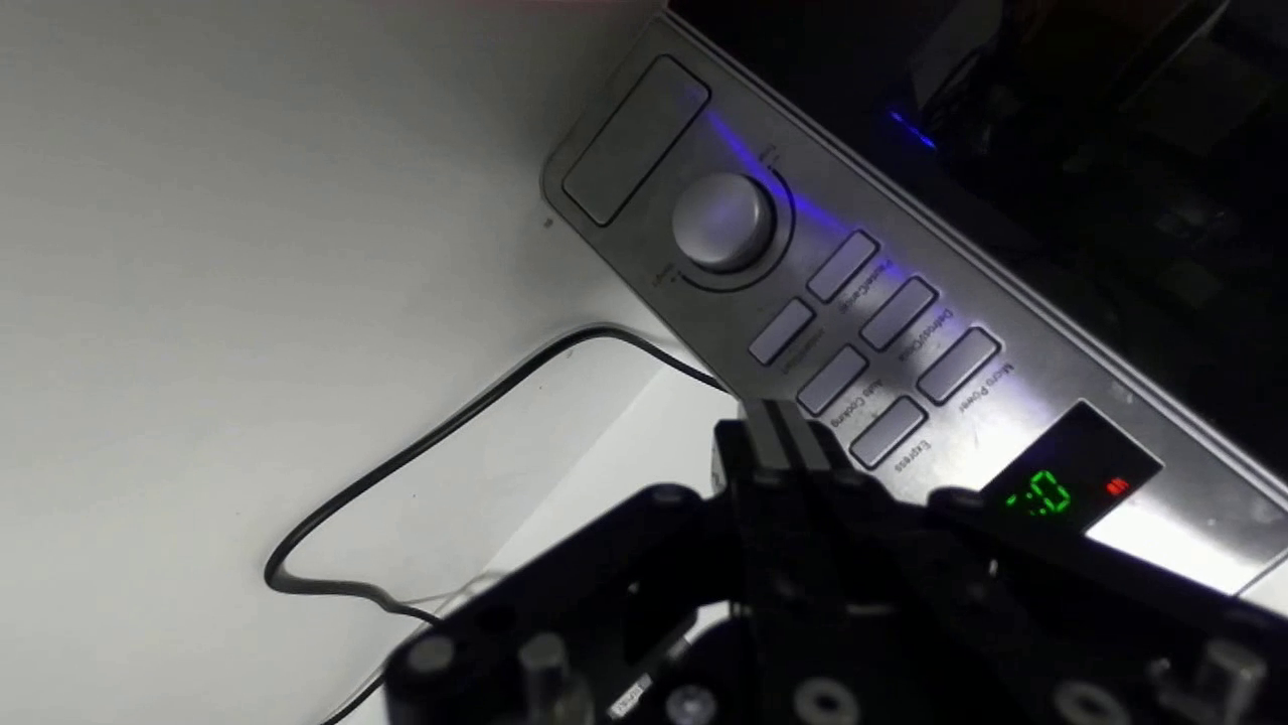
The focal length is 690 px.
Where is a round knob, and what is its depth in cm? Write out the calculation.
Location: (721, 218)
Edge pixels: (679, 199), (768, 244)
Apparent size = √((768 - 679)² + (244 - 199)²) = 100 px
True size ≈ 3.2 cm
Depth = focal length · true size / apparent size = 690 · 3.2 / 100 = 22.1 cm
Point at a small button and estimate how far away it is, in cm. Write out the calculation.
Location: (793, 318)
Edge pixels: (755, 358), (805, 305)
Apparent size = √((805 - 755)² + (358 - 305)²) = 73 px
True size ≈ 2.2 cm
Depth = focal length · true size / apparent size = 690 · 2.2 / 73 = 20.8 cm
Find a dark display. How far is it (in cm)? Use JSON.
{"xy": [1084, 466], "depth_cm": 18.1}
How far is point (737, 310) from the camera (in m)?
0.223
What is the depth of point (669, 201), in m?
0.235
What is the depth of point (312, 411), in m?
0.295
